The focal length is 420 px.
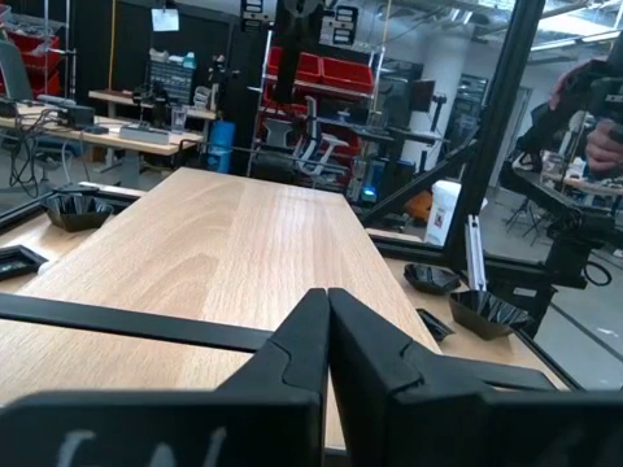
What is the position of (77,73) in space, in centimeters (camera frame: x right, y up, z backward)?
(-240.8, 164.6, -419.3)

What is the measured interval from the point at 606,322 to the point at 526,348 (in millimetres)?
3164

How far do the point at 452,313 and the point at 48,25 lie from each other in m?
4.789

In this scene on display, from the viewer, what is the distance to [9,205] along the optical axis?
2.665m

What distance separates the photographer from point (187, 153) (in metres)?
2.118

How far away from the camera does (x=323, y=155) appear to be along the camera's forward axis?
4.198 metres

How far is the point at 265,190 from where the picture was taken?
0.452 meters

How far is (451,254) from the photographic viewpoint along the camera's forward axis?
0.794m

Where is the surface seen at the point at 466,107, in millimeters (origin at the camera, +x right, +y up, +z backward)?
(1527, 1252, -4235)

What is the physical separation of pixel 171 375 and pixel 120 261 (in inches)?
3.85

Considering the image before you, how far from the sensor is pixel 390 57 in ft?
13.928

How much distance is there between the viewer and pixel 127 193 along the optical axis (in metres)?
0.811

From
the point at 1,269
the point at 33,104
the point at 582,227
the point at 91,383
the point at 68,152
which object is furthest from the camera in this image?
the point at 68,152

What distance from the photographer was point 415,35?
417.4 cm

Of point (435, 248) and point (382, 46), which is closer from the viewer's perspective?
point (435, 248)

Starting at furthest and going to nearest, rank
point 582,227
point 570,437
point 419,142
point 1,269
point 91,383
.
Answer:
point 419,142 → point 582,227 → point 1,269 → point 91,383 → point 570,437

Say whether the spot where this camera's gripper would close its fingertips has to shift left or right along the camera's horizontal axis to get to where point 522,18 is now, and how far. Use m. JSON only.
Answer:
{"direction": "right", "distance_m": 0.333}

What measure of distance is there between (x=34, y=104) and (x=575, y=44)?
4.659 m

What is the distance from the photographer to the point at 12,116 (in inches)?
70.30

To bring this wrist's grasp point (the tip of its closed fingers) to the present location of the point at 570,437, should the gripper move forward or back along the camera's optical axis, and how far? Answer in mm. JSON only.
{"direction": "back", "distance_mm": 74}

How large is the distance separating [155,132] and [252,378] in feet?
6.901

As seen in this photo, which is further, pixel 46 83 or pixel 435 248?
pixel 46 83

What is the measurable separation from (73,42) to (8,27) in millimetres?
554

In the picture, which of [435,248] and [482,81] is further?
[482,81]

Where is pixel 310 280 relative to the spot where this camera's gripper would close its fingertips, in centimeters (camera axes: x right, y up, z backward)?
(-0.6, -0.7, -13.5)

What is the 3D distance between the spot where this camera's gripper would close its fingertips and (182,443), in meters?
0.077

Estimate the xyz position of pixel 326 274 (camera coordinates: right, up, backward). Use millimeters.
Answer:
(9, -25, -260)
